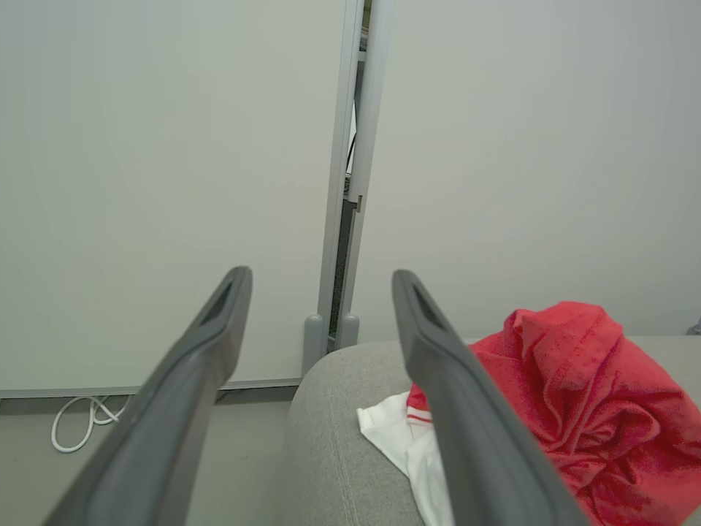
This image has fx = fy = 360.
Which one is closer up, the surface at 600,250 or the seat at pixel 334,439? seat at pixel 334,439
